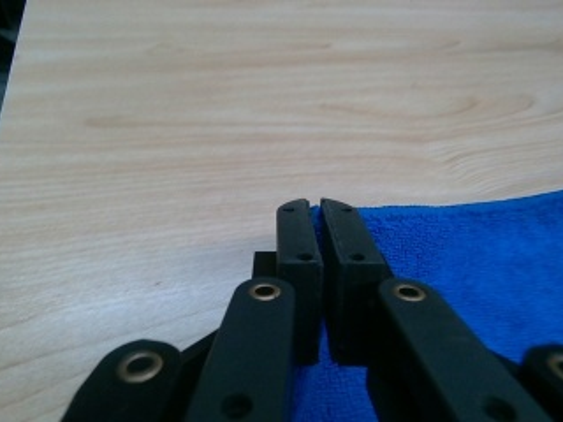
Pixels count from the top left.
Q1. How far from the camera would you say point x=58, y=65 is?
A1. 19.8 cm, roughly.

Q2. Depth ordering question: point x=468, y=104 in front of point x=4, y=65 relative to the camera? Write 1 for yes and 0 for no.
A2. 1

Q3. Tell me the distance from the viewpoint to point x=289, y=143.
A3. It's 18.7 cm away.

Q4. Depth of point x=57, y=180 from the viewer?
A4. Somewhere near 15.6 cm.

